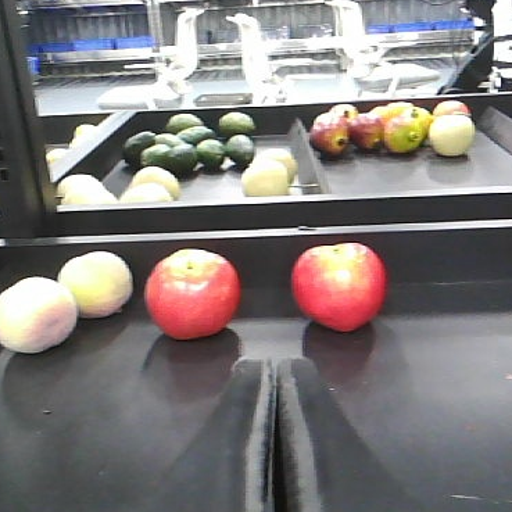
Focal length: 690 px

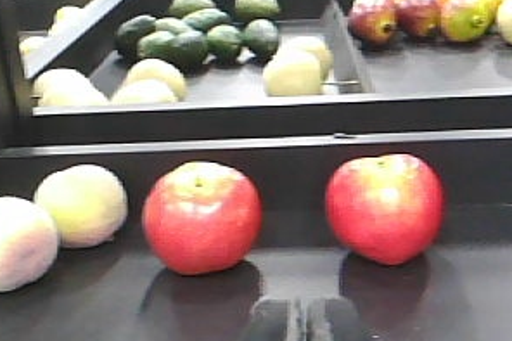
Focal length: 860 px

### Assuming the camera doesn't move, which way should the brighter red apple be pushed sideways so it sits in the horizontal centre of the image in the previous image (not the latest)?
left

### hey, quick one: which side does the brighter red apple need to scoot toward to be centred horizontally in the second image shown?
left

